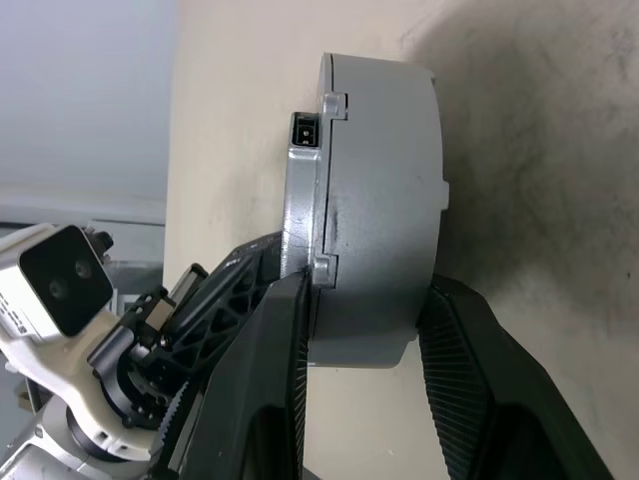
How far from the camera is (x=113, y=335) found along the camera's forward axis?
6.05 inches

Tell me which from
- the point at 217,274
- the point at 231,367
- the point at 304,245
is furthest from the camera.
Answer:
the point at 217,274

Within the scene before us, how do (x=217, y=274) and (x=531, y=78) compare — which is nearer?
(x=531, y=78)

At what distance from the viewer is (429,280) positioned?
0.08m

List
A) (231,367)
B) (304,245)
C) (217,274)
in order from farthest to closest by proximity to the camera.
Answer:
(217,274) > (304,245) > (231,367)

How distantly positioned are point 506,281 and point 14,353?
0.18 meters

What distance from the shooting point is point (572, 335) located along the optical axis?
0.09 m

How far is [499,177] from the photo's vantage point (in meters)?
0.10

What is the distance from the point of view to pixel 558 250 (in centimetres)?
8.7

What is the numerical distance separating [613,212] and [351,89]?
59mm

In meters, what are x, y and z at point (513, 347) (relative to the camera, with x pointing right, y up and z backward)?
(0.034, -0.018, -0.066)

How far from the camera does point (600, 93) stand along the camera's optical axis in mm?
79

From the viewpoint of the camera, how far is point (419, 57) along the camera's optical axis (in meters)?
0.13

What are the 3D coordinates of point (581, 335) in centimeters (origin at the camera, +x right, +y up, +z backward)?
(5.7, -2.0, -8.3)

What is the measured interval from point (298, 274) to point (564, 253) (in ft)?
0.19

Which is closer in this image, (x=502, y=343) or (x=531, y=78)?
(x=502, y=343)

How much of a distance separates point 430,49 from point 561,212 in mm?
68

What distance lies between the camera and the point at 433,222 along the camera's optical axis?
81 millimetres

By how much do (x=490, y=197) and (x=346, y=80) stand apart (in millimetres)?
47

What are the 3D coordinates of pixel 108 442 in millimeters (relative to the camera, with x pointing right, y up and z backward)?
(-86, -84, -162)

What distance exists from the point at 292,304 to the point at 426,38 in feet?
0.33

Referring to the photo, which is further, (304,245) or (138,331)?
(138,331)

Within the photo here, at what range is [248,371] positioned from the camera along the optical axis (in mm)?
62
